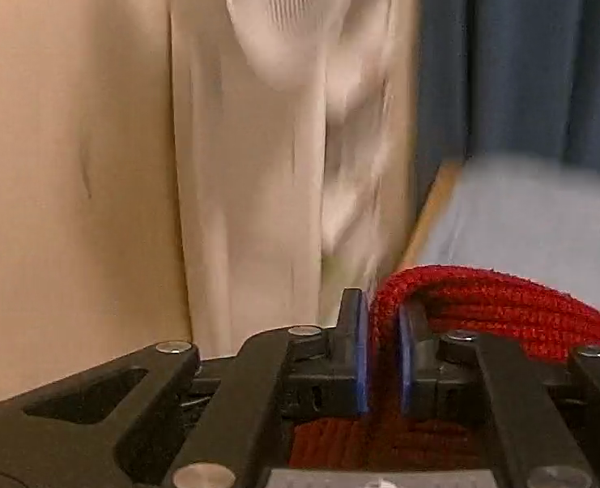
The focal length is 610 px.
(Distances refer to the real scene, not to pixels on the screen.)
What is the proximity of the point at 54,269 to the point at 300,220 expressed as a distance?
15.17 inches

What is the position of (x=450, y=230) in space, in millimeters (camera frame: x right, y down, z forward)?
(272, -22, 1078)

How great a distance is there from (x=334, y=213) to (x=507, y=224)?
0.33m

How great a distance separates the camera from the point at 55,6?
62.8 centimetres

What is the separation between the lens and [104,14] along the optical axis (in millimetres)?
715

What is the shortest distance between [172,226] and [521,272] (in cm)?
59.1

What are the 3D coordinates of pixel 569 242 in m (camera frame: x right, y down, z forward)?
(0.496, 0.007, 1.045)

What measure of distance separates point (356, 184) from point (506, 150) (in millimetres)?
364

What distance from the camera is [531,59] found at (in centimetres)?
112.5

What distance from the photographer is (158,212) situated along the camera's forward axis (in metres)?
0.97

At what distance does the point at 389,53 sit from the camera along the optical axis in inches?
44.68

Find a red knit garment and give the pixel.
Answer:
[565,329]

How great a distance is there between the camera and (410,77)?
125.7 cm

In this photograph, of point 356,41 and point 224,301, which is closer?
point 224,301

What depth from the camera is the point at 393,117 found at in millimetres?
1292

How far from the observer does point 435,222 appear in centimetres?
111.2

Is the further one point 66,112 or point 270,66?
point 66,112

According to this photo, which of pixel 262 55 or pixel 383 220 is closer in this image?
pixel 262 55
